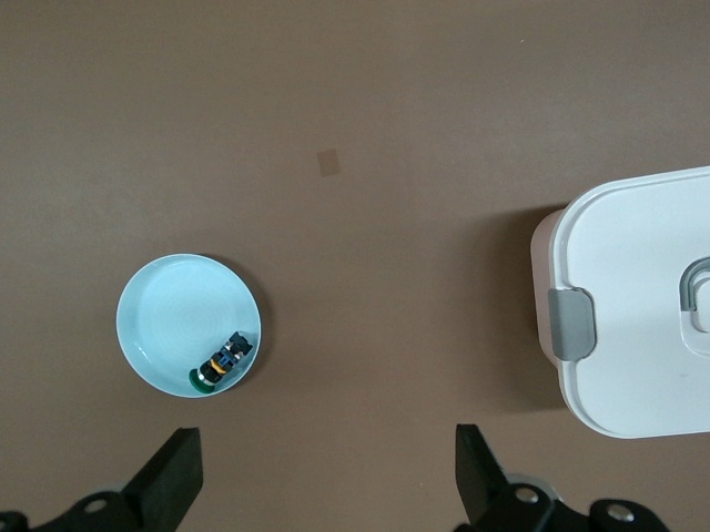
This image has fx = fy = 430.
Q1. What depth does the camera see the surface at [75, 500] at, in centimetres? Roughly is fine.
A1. Approx. 59 centimetres.

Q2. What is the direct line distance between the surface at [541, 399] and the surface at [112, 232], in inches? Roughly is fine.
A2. Approx. 23 inches.

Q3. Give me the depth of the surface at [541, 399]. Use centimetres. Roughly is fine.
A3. Approx. 55 centimetres.

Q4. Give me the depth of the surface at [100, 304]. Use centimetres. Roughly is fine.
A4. Approx. 56 centimetres.

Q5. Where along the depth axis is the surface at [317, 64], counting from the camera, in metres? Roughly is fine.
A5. Approx. 0.51 metres.

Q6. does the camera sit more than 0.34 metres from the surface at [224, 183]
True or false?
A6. True.

